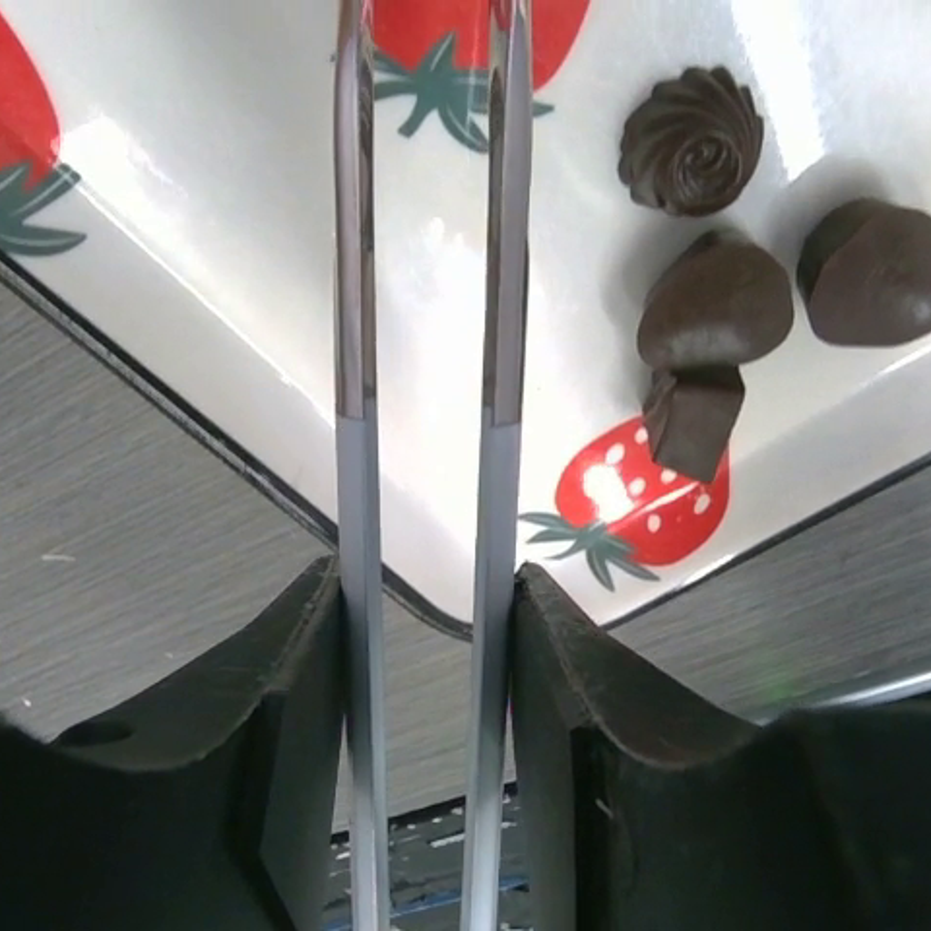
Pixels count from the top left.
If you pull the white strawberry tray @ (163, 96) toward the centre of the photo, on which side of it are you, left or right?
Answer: right
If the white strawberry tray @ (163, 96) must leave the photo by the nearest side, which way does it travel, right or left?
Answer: left
